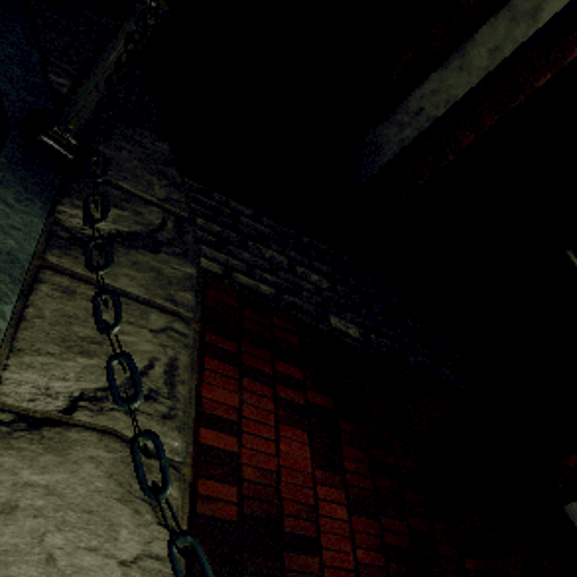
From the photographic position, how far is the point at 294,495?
7.69ft

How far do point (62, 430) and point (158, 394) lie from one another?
43 centimetres

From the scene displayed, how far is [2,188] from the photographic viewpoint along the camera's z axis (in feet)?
7.13

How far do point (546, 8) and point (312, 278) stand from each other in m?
2.45

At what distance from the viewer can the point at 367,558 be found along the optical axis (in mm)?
2427

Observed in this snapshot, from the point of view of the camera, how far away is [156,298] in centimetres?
243

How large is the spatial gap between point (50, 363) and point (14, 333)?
138 mm

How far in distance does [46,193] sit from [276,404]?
1236 millimetres

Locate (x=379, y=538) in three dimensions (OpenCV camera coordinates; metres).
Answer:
(0.37, 1.04, 2.56)

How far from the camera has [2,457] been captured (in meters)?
1.57

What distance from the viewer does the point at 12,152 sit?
2.33 metres

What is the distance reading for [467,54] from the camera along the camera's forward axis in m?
4.68

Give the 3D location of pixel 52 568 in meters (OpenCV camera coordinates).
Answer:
(-0.60, 0.71, 1.48)

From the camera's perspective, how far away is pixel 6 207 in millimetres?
2129

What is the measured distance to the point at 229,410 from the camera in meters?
2.37

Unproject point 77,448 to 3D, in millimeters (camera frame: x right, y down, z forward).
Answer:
(-620, 469, 1756)

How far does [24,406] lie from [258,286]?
1.50 metres
